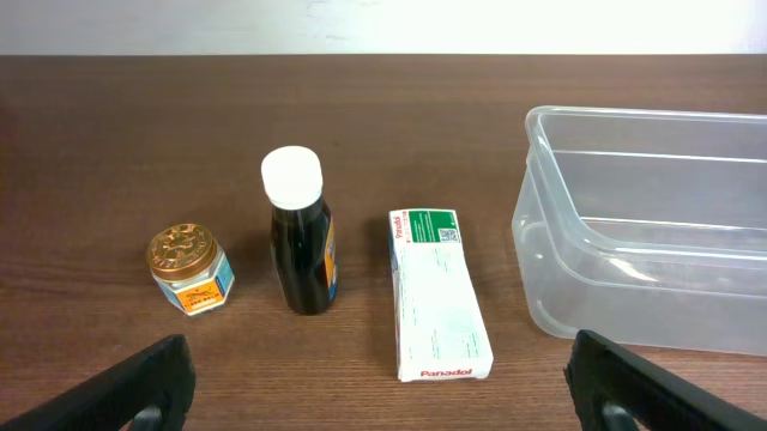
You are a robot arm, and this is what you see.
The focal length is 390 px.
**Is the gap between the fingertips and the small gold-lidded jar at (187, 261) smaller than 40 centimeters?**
yes

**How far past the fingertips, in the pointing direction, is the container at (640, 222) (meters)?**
0.221 meters from the fingertips.

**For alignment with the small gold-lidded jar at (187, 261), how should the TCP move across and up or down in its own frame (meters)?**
Move the gripper 0.117 meters to the left and 0.053 meters down.

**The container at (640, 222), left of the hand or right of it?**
Right, that's it.

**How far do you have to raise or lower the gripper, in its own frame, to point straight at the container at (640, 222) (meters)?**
The up/down offset of the container at (640, 222) from the tool axis, in gripper coordinates, is 0.076 meters down.

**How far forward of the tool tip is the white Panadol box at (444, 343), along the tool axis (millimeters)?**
Approximately 95 millimeters.

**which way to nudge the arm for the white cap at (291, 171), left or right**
The white cap at (291, 171)? left.

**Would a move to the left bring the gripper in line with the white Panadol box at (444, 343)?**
no

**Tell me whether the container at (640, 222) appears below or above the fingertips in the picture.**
The container at (640, 222) appears above the fingertips in the picture.

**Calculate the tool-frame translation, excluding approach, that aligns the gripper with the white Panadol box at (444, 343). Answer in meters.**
To center the white Panadol box at (444, 343) on the tool axis, the gripper moves 0.034 meters to the right and 0.089 meters down.

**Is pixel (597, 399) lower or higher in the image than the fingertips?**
In the image, pixel (597, 399) appears lower than the fingertips.

